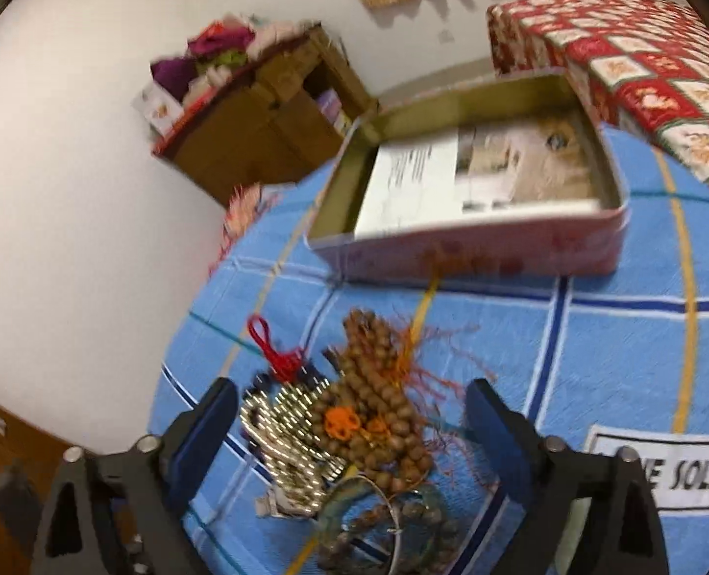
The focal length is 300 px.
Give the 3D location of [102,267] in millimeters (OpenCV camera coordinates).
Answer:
(-937, -84, 825)

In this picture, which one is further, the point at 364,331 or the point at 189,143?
the point at 189,143

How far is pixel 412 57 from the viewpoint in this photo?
1519mm

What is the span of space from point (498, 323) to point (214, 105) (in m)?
1.152

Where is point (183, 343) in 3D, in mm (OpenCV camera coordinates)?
(-203, 66, 312)

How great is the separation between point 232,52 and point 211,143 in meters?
0.511

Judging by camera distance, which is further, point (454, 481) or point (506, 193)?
point (506, 193)

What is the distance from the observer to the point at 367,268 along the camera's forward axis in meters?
0.199

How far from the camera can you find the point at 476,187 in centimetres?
19.8

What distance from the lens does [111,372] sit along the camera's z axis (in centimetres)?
80.2

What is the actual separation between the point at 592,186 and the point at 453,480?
0.622ft

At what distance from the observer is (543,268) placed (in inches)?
5.35

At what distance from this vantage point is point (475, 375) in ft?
0.456

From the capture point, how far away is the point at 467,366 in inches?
5.65

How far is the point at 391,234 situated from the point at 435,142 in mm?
147

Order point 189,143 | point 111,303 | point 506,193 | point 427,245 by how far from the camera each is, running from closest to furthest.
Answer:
point 427,245 → point 506,193 → point 111,303 → point 189,143

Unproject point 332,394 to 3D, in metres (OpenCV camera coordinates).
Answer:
(-0.012, 0.061, 0.162)

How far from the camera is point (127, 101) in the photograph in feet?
2.878

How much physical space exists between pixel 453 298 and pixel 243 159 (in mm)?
1174

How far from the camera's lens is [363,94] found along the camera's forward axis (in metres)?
1.675

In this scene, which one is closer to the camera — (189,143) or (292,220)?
(292,220)

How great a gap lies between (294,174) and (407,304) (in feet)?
3.617

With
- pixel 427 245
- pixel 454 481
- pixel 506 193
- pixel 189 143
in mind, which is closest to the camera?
pixel 454 481
